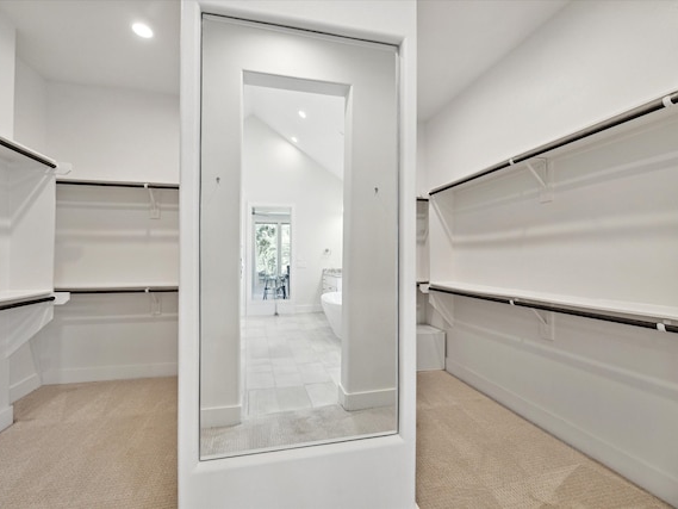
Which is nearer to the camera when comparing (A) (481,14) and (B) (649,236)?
(B) (649,236)

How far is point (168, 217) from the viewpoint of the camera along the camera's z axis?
9.37ft

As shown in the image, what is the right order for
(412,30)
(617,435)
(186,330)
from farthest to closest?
1. (617,435)
2. (412,30)
3. (186,330)

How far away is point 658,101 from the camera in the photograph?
1.28 m

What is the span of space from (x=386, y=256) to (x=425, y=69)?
1.99 m

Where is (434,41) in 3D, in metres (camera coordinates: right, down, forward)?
(0.66, -1.49, 2.24)

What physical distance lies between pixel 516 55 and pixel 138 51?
276 centimetres

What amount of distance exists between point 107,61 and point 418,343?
11.7ft

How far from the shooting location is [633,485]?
5.19 ft

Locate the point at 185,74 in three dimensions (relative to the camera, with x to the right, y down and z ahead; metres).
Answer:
(-0.56, -0.65, 1.12)

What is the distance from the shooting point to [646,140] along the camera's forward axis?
1575mm

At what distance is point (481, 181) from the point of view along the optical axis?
2.59 m

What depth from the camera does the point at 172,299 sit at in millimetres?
2896

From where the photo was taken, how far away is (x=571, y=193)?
1.92 m

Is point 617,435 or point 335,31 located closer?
point 335,31

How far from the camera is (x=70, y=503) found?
136 cm

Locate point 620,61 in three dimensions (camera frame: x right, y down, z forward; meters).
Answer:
(1.43, -0.99, 1.69)

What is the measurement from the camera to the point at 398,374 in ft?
4.37

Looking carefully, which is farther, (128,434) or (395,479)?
(128,434)

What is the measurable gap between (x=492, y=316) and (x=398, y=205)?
1688 mm

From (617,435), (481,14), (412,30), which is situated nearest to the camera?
(412,30)

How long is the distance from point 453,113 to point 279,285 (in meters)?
2.38

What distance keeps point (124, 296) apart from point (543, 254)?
335cm
